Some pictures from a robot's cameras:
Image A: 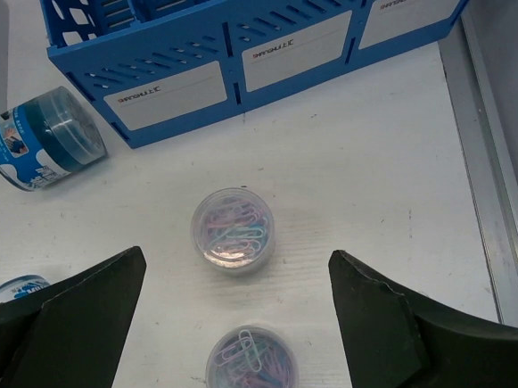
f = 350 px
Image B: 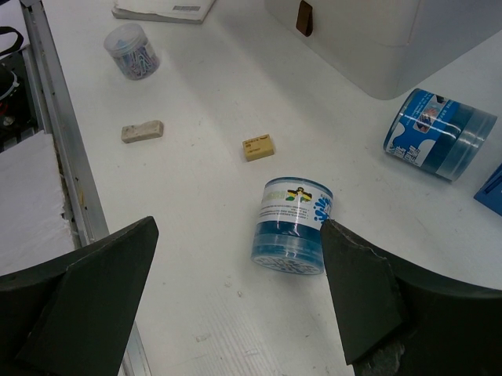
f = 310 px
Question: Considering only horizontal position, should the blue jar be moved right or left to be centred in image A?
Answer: right

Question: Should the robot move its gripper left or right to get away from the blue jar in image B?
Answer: left

